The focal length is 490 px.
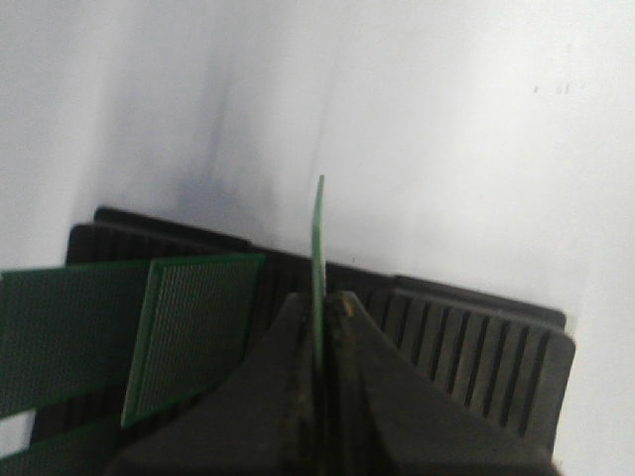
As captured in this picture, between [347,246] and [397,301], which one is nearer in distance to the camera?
[397,301]

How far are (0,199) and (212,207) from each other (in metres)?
0.128

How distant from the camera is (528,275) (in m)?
0.266

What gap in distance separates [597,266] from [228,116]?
0.221 metres

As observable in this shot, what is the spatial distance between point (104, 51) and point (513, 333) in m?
0.276

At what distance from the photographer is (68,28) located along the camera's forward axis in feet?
0.971

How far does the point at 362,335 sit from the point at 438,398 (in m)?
0.026

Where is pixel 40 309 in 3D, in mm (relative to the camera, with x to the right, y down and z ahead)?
(-112, 38, 198)

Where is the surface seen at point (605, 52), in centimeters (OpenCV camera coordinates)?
(15.9, -9.1, 27.2)

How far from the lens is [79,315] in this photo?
21.6 cm

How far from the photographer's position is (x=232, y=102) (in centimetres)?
28.6

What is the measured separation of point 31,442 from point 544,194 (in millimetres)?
303

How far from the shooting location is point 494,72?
0.276 meters

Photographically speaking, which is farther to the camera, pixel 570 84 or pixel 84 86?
pixel 84 86

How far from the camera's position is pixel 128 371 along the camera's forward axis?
9.80 inches

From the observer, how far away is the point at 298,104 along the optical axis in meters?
0.283

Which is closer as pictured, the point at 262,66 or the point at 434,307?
the point at 434,307

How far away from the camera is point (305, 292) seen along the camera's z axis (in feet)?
0.800

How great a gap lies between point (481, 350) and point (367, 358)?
0.164 metres

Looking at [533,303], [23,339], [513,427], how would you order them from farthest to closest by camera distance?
[533,303] > [513,427] > [23,339]

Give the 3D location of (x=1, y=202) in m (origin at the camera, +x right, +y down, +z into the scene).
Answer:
(-0.189, -0.008, 0.292)

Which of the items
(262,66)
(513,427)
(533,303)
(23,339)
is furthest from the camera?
(262,66)

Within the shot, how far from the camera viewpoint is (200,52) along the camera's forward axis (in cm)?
28.9
